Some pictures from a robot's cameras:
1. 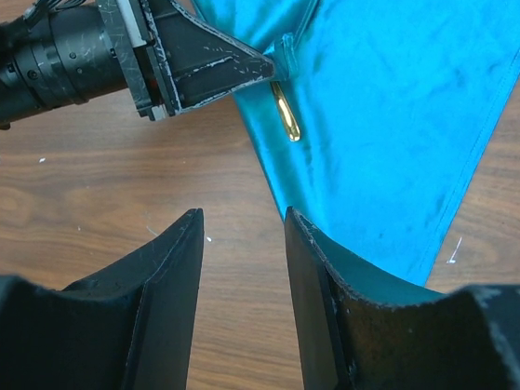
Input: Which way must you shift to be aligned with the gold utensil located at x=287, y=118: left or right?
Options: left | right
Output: right
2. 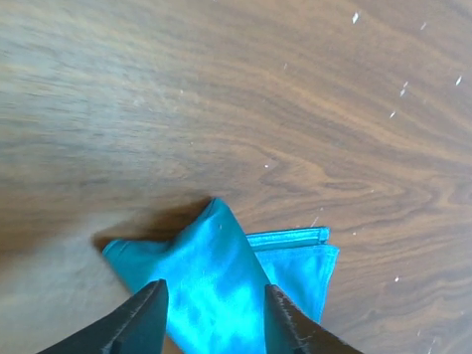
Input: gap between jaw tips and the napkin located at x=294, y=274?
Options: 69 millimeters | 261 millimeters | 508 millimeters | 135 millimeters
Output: 135 millimeters
